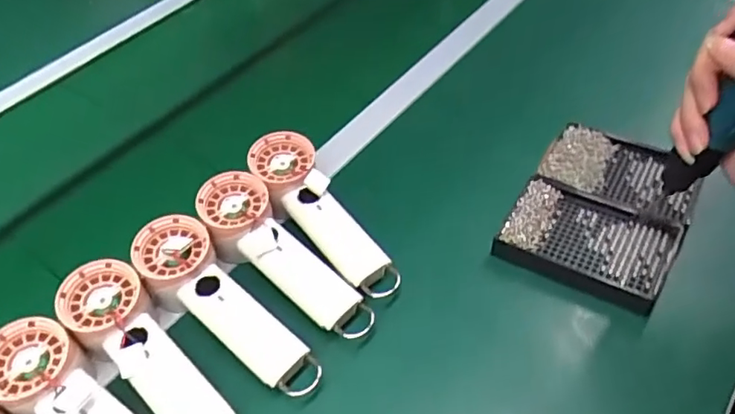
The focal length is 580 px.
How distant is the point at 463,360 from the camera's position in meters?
0.475

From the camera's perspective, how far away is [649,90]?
893 mm

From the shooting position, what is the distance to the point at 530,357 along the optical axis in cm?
47.2

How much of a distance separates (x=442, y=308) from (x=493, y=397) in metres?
0.082

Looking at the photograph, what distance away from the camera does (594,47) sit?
849 mm

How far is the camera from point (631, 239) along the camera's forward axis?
0.499 meters

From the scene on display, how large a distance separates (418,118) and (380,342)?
298mm

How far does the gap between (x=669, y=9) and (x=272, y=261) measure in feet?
2.468

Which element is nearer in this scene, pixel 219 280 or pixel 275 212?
pixel 219 280

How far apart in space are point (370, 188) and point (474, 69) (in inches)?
9.81

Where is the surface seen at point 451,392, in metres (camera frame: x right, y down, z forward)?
(0.068, 0.150, 0.466)

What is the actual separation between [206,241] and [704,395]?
41.0cm

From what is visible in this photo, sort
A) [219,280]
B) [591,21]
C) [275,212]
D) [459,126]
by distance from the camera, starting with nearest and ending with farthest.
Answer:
1. [219,280]
2. [275,212]
3. [459,126]
4. [591,21]

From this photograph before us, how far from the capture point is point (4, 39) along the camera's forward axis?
49.77 inches

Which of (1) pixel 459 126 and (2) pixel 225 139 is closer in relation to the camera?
(1) pixel 459 126

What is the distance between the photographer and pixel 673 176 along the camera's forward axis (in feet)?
1.355

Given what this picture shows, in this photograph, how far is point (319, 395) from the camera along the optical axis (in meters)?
0.446

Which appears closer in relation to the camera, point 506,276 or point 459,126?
point 506,276

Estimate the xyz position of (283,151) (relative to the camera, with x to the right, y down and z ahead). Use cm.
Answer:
(-8.2, -5.4, 55.8)

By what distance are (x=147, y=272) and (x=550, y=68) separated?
0.616 meters

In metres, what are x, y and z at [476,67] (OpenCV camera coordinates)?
(0.140, -0.179, 0.738)

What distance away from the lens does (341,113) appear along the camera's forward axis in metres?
1.053

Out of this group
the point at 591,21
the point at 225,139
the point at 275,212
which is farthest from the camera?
the point at 225,139
